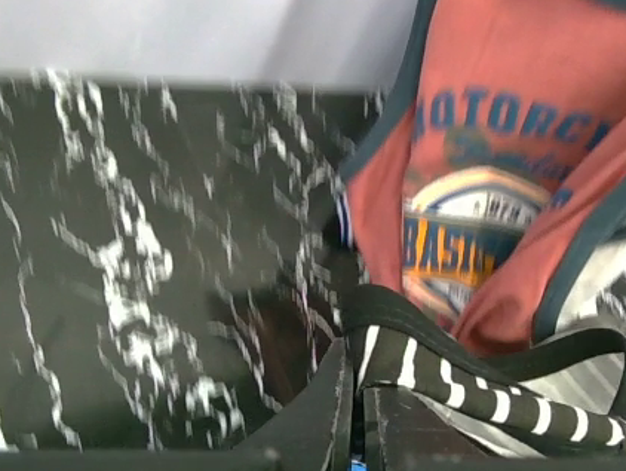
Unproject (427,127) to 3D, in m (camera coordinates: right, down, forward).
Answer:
(0.084, -0.079, 0.423)

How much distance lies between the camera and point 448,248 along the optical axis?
0.44 m

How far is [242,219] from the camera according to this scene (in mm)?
528

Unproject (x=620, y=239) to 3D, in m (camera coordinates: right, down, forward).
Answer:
(0.237, 0.003, 0.424)

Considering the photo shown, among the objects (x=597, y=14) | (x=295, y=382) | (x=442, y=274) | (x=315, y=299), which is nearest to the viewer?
(x=295, y=382)

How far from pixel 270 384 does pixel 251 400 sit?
0.069 ft

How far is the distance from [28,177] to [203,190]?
13.5 cm

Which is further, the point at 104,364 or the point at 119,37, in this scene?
the point at 119,37

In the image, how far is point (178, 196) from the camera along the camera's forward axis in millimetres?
516

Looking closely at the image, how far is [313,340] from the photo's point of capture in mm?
477

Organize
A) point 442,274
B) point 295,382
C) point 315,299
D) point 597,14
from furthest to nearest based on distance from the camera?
point 315,299 > point 442,274 > point 597,14 > point 295,382

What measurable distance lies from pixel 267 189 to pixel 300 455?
491mm

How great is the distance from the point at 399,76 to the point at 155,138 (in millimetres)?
230

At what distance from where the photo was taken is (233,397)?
0.42 metres

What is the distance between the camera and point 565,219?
0.36 meters

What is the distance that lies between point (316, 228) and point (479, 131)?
0.20 metres

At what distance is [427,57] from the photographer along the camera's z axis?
43.1 centimetres

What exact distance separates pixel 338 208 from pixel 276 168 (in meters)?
0.07

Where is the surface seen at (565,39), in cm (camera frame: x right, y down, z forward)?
(15.8, -12.2, 35.5)

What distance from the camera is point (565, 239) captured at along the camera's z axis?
355 mm

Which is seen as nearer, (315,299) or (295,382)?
(295,382)

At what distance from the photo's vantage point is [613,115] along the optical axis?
1.178 ft

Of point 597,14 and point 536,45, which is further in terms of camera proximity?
point 536,45
